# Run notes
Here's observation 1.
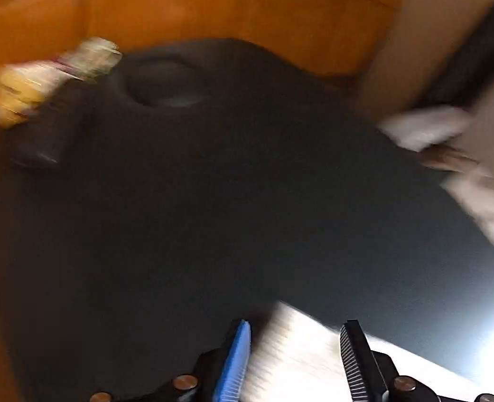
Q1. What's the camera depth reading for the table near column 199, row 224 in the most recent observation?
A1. Roughly 9.8 inches.

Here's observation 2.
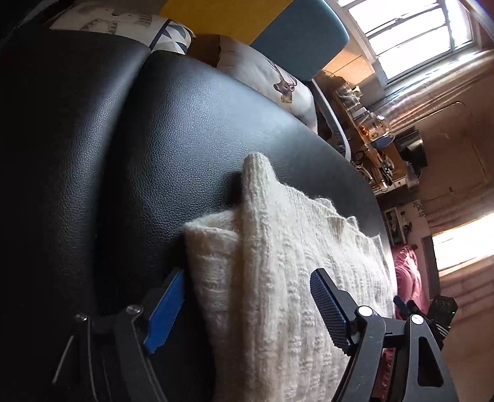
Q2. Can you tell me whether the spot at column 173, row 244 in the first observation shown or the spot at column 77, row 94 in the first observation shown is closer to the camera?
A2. Closer: the spot at column 173, row 244 in the first observation shown

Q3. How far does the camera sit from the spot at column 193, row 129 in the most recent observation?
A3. The camera is 7.4 inches from the spot at column 193, row 129 in the most recent observation.

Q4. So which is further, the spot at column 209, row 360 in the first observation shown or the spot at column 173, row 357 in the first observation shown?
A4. My answer is the spot at column 173, row 357 in the first observation shown.

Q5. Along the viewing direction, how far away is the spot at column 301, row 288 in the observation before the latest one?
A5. Around 8.9 inches.

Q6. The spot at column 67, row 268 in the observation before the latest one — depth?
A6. I'd say 7.8 inches.

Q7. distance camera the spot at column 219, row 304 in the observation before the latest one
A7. About 8.1 inches from the camera.

